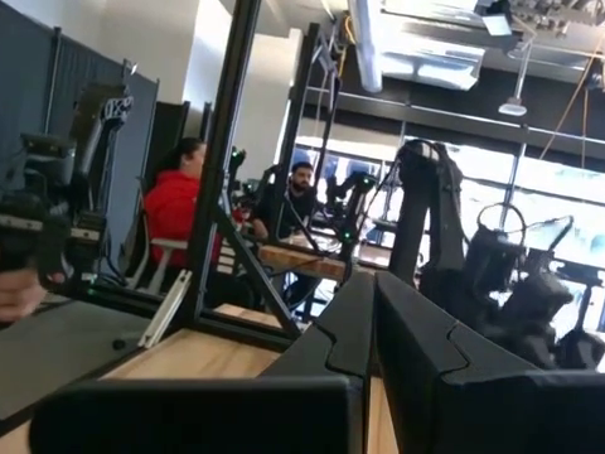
The spot at pixel (x=347, y=231) sits 2.08 m from the camera.
The spot at pixel (x=495, y=101) is at a depth of 4.18 m.
Comparing how far the spot at pixel (x=461, y=92) and the spot at pixel (x=1, y=35) are from the camera, the farther is the spot at pixel (x=461, y=92).
